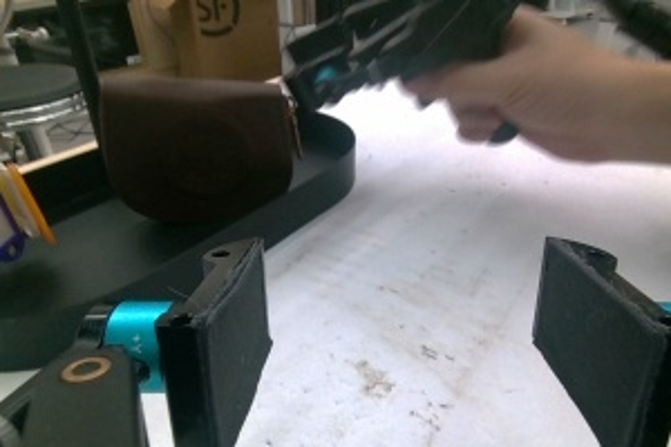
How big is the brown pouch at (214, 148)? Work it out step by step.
Physical size ≈ 10.5 cm
Edge pixels: (101, 148), (291, 148)
Size in pixels = 291 − 101 = 190 px
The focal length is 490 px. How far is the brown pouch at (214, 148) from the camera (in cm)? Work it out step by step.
Depth = focal length × physical size / size in pixels = 490 × 10.5 / 190 = 27.1 cm
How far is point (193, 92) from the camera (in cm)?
26.2
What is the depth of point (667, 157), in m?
0.28
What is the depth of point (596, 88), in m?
0.26
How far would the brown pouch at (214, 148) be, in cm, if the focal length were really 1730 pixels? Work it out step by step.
Depth = focal length × physical size / size in pixels = 1730 × 10.5 / 190 = 95.6 cm
